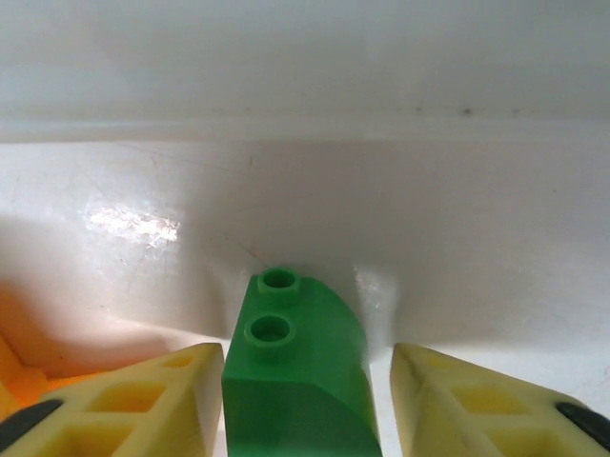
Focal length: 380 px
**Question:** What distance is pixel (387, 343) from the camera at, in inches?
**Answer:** 3.9 in

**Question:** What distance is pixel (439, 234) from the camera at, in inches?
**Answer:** 3.3 in

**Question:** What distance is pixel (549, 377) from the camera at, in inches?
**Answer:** 4.1 in

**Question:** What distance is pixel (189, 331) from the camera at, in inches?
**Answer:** 4.0 in

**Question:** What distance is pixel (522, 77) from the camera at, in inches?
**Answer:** 2.7 in

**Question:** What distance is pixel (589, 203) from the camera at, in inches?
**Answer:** 3.1 in

